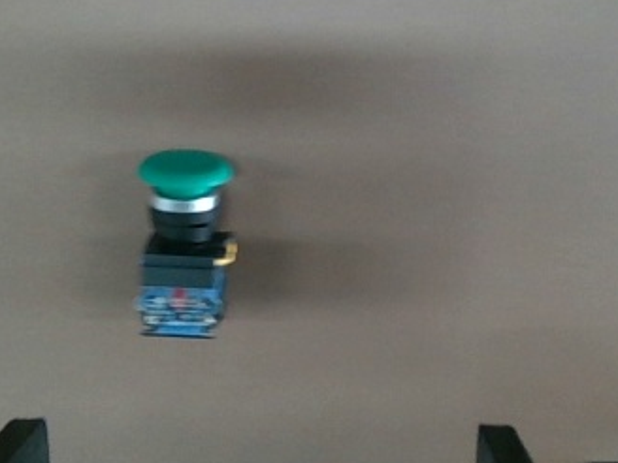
**Question:** Work out how far point column 134, row 375 is from the camera's viewpoint. Report lengths in cm. No need to be exact. Write numbers in words.
**Answer:** Thirty-six centimetres.

**Question:** closer to camera: point column 592, row 428 or point column 377, row 121?
**Answer:** Point column 377, row 121.

**Question:** What's the camera's distance to the button near column 185, row 253, in cm? No need to be exact. Write numbers in words.
**Answer:** Thirty-one centimetres.

**Question:** Please estimate how far point column 134, row 375 lies from the button near column 185, row 253. Report lengths in cm. No need to be exact. Write numbers in words.
**Answer:** Nine centimetres.

**Question:** How far does the camera sit from point column 617, row 277, in cm? No need to be exact. Write numbers in words.
**Answer:** Thirty-five centimetres.

